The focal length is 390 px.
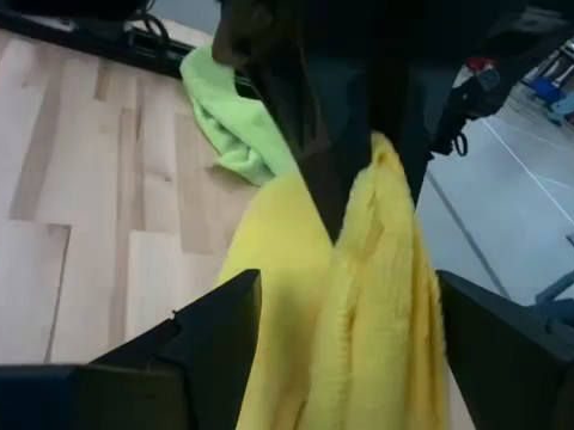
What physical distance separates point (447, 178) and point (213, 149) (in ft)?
8.052

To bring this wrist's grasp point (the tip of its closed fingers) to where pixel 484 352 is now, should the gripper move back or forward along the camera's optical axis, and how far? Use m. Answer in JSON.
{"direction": "back", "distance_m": 0.033}

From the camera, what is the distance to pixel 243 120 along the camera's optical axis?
49.0 centimetres

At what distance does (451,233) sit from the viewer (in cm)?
219.1

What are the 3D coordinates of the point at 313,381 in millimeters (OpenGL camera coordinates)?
(6, -37, -86)

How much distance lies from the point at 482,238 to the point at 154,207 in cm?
231.0

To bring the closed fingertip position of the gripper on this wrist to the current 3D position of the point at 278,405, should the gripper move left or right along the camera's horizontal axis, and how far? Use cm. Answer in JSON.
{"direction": "left", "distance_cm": 2.0}

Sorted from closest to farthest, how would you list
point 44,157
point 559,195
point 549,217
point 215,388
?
point 215,388 < point 44,157 < point 549,217 < point 559,195

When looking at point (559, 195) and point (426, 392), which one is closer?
point (426, 392)

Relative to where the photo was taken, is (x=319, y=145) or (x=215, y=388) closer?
(x=215, y=388)

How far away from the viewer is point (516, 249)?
7.735ft

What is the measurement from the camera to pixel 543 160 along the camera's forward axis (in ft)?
12.391

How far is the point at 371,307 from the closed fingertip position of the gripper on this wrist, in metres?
0.024

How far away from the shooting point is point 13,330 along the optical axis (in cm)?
25.7

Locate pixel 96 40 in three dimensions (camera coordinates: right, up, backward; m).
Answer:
(-0.234, 0.216, -0.491)

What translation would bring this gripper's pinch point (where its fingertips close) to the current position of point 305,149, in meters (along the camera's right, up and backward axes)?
(-0.012, 0.039, -0.002)

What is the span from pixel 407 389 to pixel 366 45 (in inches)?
3.11

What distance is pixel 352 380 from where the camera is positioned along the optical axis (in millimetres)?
82

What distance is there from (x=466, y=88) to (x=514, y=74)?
7.9 cm

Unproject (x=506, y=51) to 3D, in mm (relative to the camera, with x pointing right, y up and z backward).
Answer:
(89, 66, -151)

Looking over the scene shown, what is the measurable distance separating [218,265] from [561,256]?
2954 mm

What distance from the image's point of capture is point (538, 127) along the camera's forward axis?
446.0 centimetres

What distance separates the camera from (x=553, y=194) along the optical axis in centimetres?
326.5

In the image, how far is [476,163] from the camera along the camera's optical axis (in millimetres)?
3013

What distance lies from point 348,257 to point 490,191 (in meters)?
3.073

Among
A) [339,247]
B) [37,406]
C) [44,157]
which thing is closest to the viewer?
[37,406]

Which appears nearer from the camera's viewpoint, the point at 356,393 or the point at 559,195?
the point at 356,393
